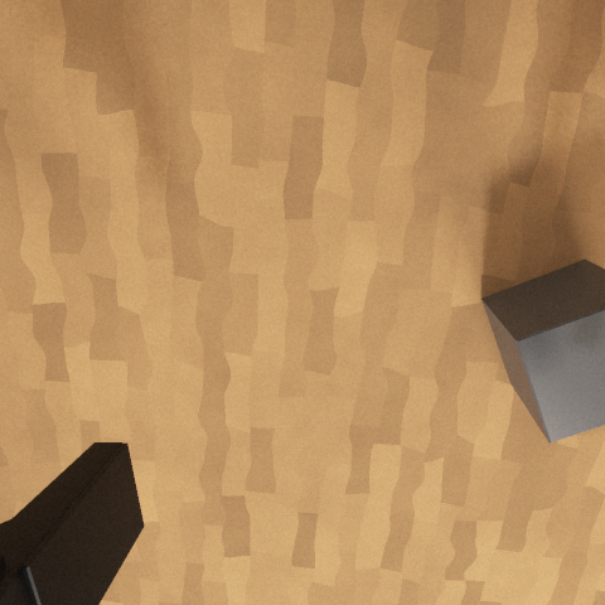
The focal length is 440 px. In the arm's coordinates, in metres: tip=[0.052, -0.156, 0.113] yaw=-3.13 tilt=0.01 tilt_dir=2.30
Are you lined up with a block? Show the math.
Block: pixel (580, 348)
Going straight down, the gripper lands at: (367, 359)
Offset right in the picture ≈ 0.049 m
Offset up in the picture ≈ 0.018 m
Picture right, in the arm's axes = (cos(yaw), sin(yaw)) = (cos(-3.13), sin(-3.13)) = (-1.000, -0.012)
Picture up, in the arm's axes = (-sin(yaw), cos(yaw)) = (0.012, -1.000)
Move = offset right × picture right + offset up × picture up = 0.049 × (-1.000, -0.012) + 0.018 × (0.012, -1.000) = (-0.049, -0.019) m
Goal = tip + move = (0.052, -0.156) + (-0.049, -0.019) = (0.003, -0.175) m
Distance to move = √((-0.049)² + (-0.019)²) = 0.053 m
Lined up (within 0.02 m)? 0.053 ≥ 0.02, so no
